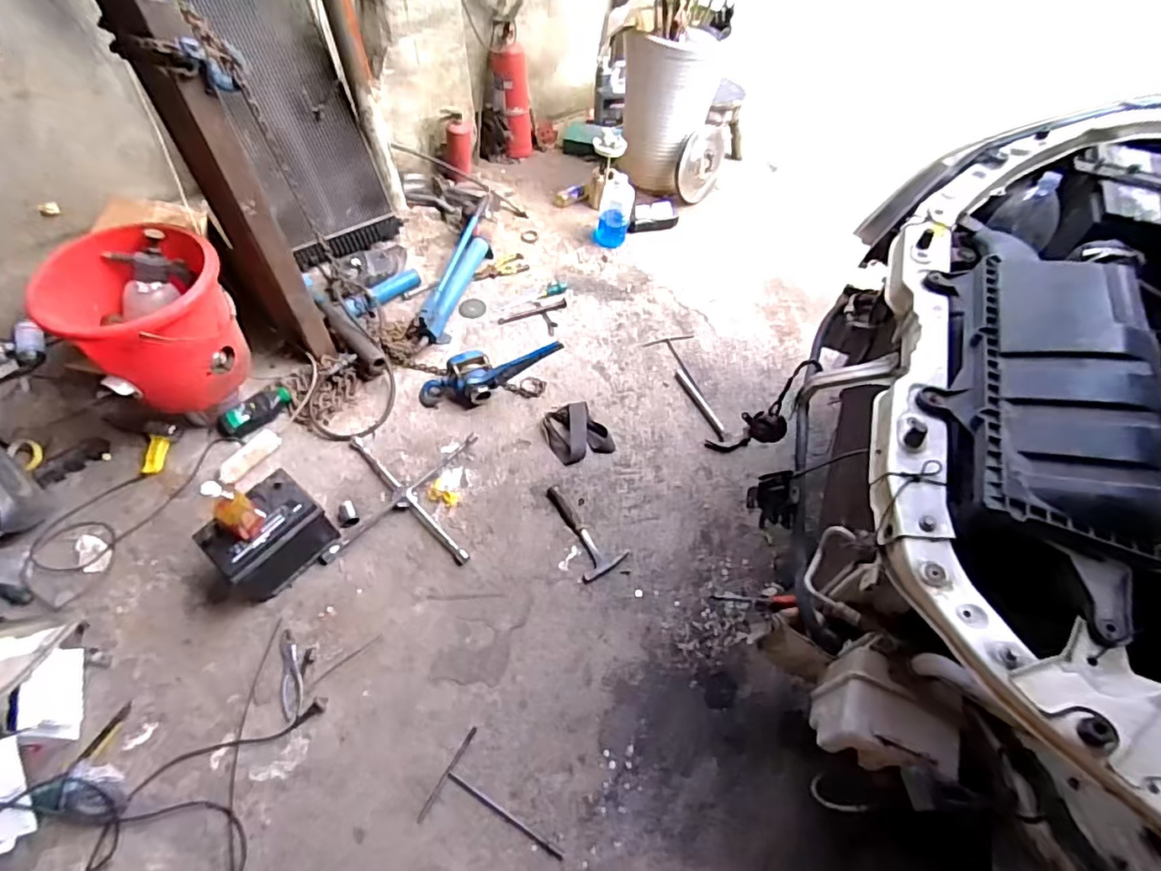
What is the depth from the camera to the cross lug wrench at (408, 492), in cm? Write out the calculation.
Edges: (320, 558), (469, 558)
Real size across the line of sight ≈ 41.1 cm
Size in the image = 469 − 320 = 149 px
Focal length ≈ 590 px
Depth = focal length × real size ÷ size in the image = 590 × 41.1 ÷ 149 = 162.7 cm
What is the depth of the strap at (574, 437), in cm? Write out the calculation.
Edges: (558, 407), (581, 461)
Real size across the line of sight ≈ 17.5 cm
Size in the image = √((581 − 558)² + (461 − 407)²) = 59 px
Depth = focal length × real size ÷ size in the image = 590 × 17.5 ÷ 59 = 175.0 cm
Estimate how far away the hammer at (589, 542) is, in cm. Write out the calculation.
Edges: (546, 490), (624, 561)
Real size across the line of sight ≈ 28.7 cm
Size in the image = √((624 − 546)² + (561 − 490)²) = 105 px
Depth = focal length × real size ÷ size in the image = 590 × 28.7 ÷ 105 = 161.3 cm
